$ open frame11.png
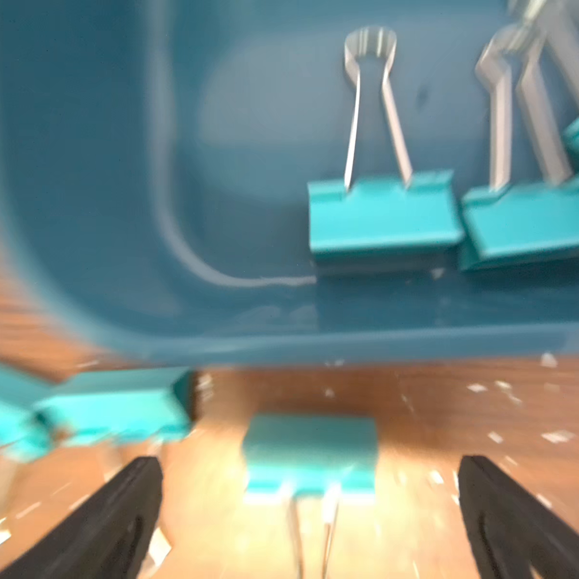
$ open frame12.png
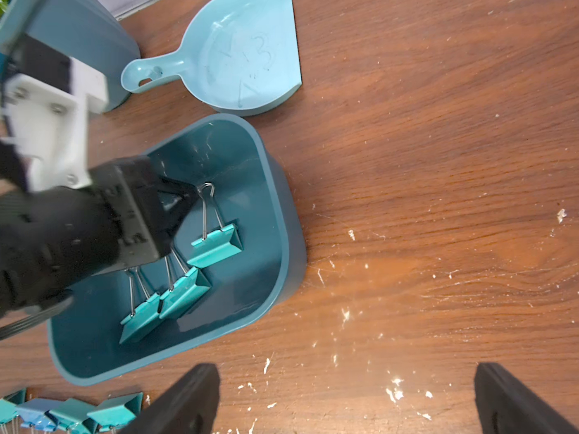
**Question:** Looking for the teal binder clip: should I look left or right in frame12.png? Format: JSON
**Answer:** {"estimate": "left"}

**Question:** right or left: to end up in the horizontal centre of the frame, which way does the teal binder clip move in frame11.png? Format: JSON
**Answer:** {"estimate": "left"}

